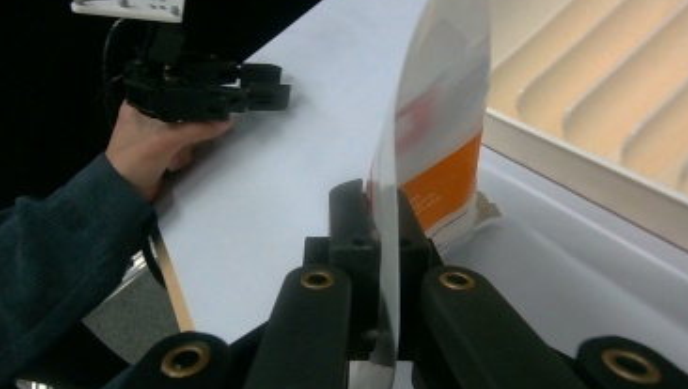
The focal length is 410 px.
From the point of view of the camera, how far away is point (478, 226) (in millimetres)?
247

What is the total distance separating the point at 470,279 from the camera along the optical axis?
2.96 inches

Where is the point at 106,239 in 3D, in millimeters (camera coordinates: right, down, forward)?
(-206, 39, 342)

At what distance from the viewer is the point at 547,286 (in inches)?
8.38

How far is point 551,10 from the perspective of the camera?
0.268 metres

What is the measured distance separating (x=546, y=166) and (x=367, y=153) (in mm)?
129

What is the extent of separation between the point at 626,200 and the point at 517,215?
0.056 m

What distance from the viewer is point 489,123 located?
0.785ft

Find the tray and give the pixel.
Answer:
(602,93)

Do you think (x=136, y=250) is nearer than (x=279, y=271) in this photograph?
No

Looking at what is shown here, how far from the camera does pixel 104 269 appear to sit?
344 mm

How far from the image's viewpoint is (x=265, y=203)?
0.333 metres

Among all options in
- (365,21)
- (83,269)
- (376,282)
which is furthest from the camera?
(365,21)

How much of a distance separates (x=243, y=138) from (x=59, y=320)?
22.8 cm

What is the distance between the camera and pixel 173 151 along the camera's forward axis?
0.355 meters

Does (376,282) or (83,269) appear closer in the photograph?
(376,282)

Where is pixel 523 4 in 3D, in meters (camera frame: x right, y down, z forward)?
(0.111, -0.118, 0.259)

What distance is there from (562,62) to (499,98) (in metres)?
0.036
